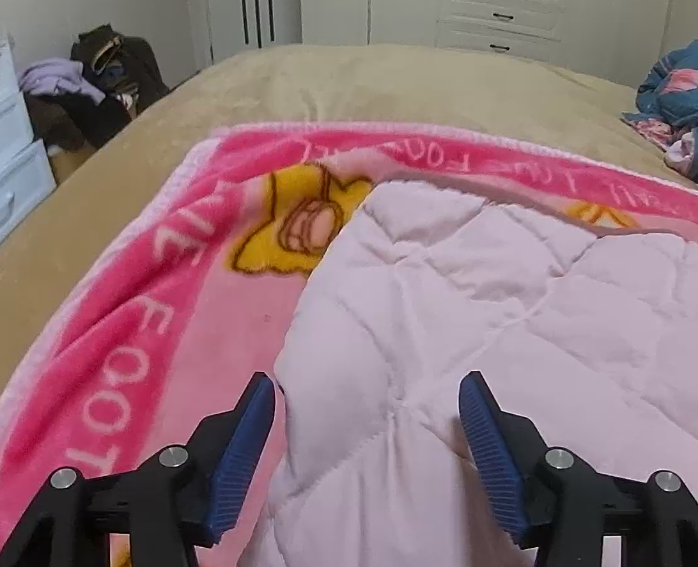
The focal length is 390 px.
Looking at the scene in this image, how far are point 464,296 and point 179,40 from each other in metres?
3.131

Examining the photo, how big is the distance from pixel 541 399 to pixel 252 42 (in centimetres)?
321.5

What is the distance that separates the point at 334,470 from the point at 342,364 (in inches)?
1.51

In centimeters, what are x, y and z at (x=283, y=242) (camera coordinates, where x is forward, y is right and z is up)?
(35.7, -6.0, 3.8)

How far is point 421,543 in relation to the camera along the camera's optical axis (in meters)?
0.093

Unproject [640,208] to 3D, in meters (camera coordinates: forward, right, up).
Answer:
(0.424, 0.398, 0.105)

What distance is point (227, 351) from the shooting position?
271mm

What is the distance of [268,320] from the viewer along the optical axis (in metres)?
0.293

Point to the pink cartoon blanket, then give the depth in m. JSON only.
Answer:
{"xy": [121, 365], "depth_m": 0.254}

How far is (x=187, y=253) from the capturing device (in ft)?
1.105

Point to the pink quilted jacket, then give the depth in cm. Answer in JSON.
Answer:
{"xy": [524, 339], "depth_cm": 16.2}

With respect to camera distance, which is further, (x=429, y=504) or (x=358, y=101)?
(x=358, y=101)

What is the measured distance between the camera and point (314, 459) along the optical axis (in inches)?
4.34

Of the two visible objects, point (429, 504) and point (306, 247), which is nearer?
point (429, 504)

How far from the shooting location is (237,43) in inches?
101.62

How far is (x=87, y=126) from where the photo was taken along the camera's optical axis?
1.093 metres

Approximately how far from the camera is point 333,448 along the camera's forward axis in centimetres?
11.3

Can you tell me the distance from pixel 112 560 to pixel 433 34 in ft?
8.255

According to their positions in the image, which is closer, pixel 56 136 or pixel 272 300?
pixel 272 300

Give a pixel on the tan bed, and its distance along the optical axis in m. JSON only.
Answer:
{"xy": [365, 89], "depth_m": 0.782}
